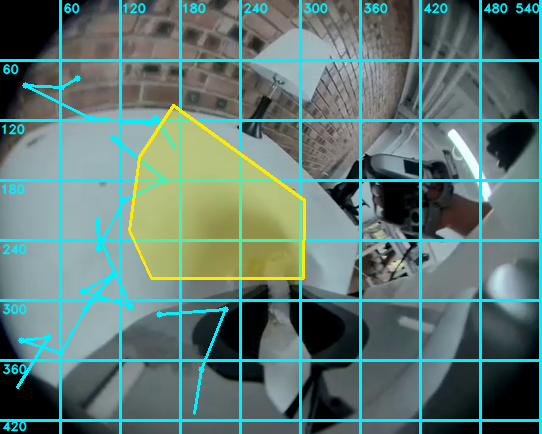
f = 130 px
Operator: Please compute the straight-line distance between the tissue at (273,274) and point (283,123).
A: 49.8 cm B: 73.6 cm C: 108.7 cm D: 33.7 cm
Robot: B: 73.6 cm
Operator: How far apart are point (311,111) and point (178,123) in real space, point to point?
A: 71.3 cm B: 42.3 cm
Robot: A: 71.3 cm
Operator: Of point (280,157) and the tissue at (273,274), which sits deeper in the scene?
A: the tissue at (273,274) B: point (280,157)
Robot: B: point (280,157)
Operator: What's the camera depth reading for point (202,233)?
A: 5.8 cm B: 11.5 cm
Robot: B: 11.5 cm
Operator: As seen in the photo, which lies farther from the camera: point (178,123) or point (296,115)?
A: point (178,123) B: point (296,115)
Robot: B: point (296,115)
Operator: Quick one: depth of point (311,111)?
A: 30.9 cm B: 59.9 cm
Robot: B: 59.9 cm
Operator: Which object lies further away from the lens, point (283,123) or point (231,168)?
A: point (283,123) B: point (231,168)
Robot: A: point (283,123)
